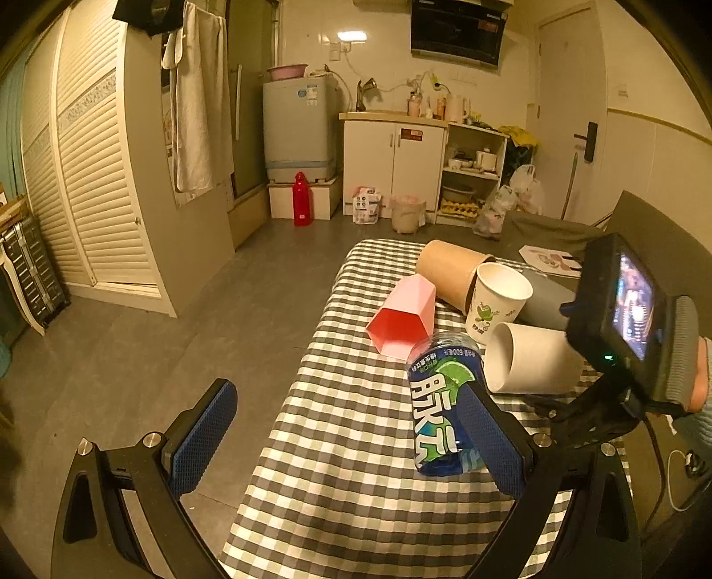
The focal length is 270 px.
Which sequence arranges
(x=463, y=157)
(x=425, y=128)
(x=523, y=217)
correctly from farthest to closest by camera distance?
1. (x=463, y=157)
2. (x=425, y=128)
3. (x=523, y=217)

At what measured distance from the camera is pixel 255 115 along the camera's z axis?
1.52 metres

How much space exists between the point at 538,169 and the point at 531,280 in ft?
6.72

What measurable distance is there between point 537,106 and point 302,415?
2.60m

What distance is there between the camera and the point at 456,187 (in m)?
1.93

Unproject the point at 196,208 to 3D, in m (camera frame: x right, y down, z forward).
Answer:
(-0.728, -0.464, 1.130)

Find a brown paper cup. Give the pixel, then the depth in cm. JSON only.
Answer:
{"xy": [451, 274], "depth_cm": 32.5}

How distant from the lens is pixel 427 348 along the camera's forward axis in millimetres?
223

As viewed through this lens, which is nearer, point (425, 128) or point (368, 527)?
point (368, 527)

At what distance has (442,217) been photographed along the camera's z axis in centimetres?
195.4

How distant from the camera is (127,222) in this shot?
2.772 ft

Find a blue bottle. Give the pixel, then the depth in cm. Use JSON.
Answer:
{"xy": [445, 401], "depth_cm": 17.8}

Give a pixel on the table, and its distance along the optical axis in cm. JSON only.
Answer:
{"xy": [347, 446], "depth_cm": 21.1}

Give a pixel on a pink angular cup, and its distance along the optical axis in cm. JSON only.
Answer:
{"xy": [402, 323], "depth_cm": 26.7}

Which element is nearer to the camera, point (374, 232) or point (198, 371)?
point (198, 371)

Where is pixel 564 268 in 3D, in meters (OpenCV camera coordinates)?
(0.917, -0.149, 0.875)

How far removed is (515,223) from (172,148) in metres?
1.52

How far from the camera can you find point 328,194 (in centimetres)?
188.3

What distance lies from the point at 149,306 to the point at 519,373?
143.9cm

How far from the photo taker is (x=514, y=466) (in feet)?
0.20

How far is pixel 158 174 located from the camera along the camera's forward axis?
2.717ft
